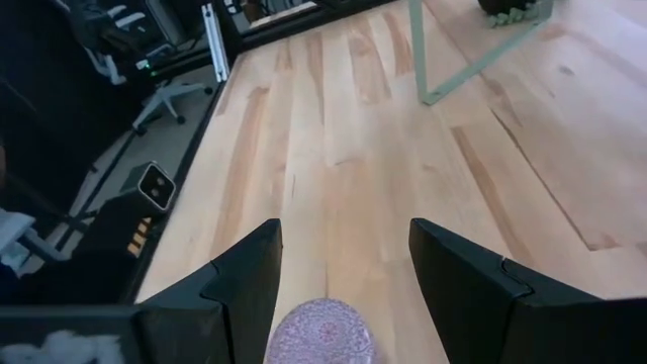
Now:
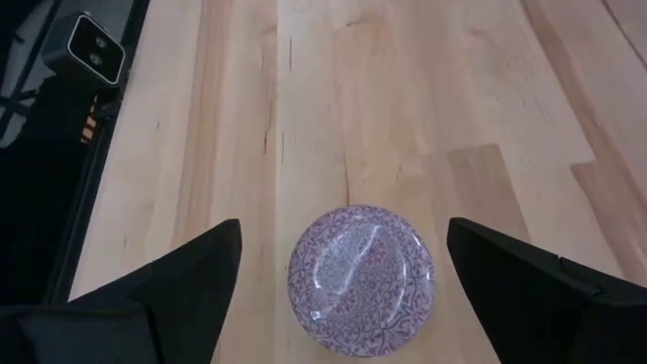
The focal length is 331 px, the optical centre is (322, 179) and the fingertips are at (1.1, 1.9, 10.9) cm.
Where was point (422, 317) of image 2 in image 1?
out of view
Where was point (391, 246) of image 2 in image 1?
[341, 328]
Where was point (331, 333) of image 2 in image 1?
out of view
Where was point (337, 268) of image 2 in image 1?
[302, 345]
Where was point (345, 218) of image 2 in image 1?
[311, 308]
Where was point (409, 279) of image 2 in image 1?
[351, 353]
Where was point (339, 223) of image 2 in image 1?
[306, 312]
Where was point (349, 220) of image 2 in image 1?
[313, 310]
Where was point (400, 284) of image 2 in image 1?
[346, 356]
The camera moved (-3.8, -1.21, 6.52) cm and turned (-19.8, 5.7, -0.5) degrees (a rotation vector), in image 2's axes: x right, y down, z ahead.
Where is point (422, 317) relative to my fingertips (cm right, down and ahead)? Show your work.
In image 1: out of view, so can't triangulate
Depth ≈ 12.9 cm
Right of the camera = (x - centre x) × depth / focal length = (422 - 322) × 12.9 / 331 = 3.9 cm
Down from the camera = (y - centre y) × depth / focal length = (317 - 179) × 12.9 / 331 = 5.4 cm
From the fingertips = (right, down, depth) - fingertips = (3.9, 5.4, 12.9) - (1.1, 1.9, 10.9) = (2.8, 3.5, 2.0) cm
Between the fingers? no
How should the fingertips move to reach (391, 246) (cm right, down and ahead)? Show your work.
In image 1: (341, 328)
Lens distortion: small
With the camera's turn undone = (341, 328) rotated by (19.8, -5.7, 0.5) degrees = (307, 205)
Disparity in x = 307 - 391 = -84 px
Pixels from centre = 307 - 322 = -15 px
Depth = (focal length × move right - pixels from centre × move ahead) / disparity = (331 × (-3.8) - (-15) × 6.52) / (-84) = (-1257.8 - (-97.8)) / (-84) = -1160 / (-84) = 13.8 cm
Right of the camera = (x - centre x) × depth / focal length = (391 - 322) × 13.8 / 331 = 2.9 cm
Down from the camera = (y - centre y) × depth / focal length = (246 - 179) × 13.8 / 331 = 2.8 cm
From the fingertips = (right, down, depth) - fingertips = (2.9, 2.8, 13.8) - (1.1, 1.9, 10.9) = (1.8, 0.9, 2.9) cm
Between the fingers? no
